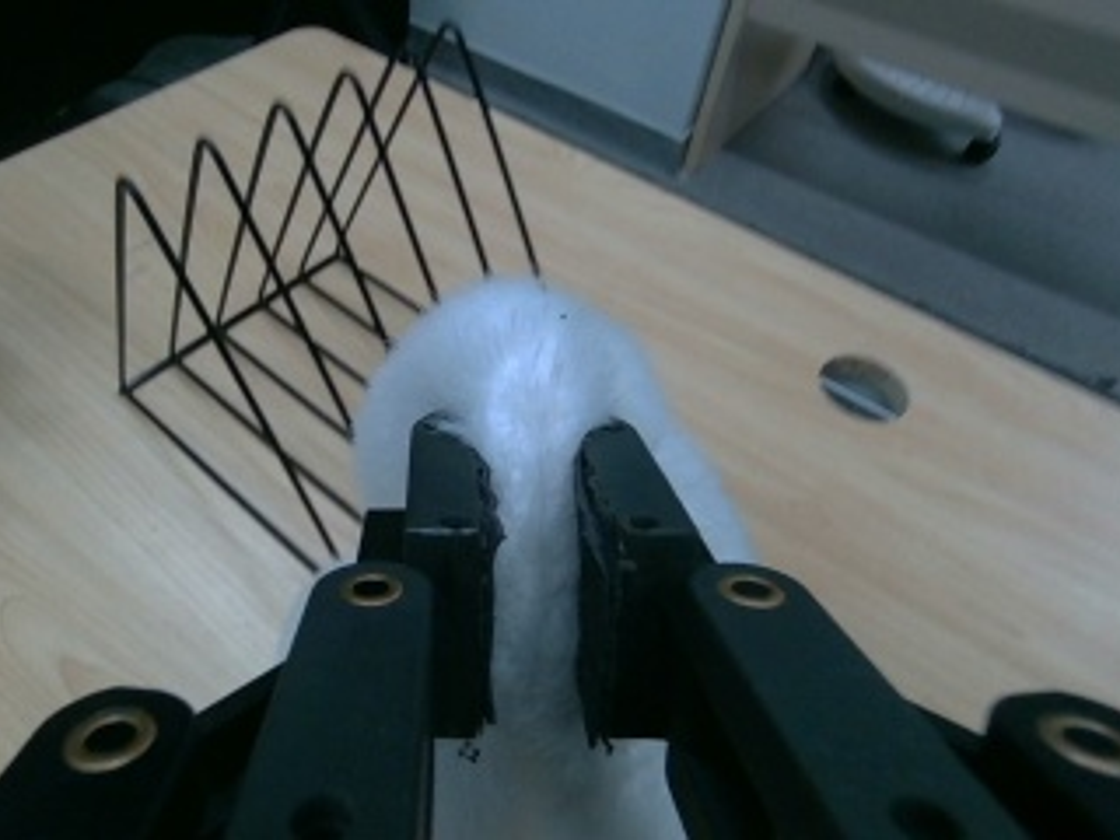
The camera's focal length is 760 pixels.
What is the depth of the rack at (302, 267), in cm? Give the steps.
Real span ≈ 26.9 cm
Opposite edges: (141, 410), (527, 227)
Span in pixels = √((527 − 141)² + (410 − 227)²) = 427 px
Distance from the camera = focal length × real span ÷ span in pixels = 760 × 26.9 ÷ 427 = 47.9 cm
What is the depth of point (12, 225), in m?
0.499
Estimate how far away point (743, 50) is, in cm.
141.3
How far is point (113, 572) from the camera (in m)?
0.348
